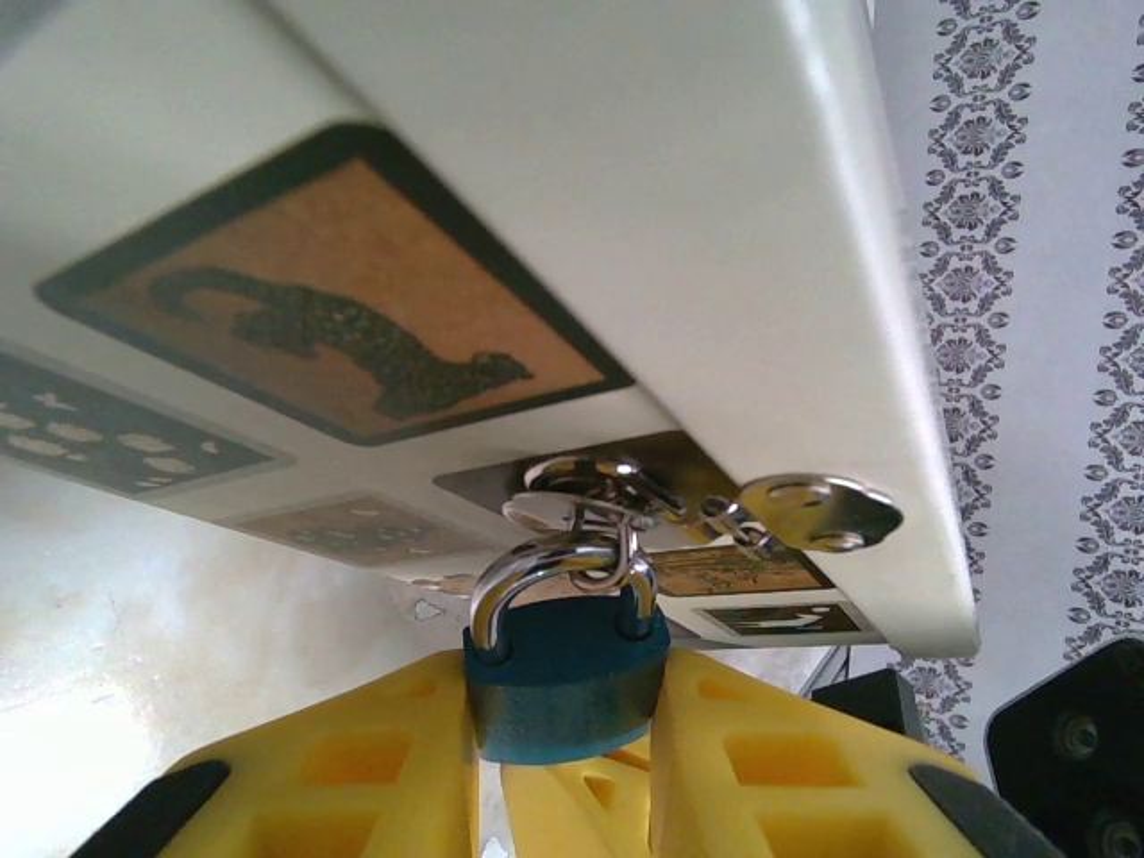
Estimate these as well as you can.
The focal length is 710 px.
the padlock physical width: 2.5 centimetres
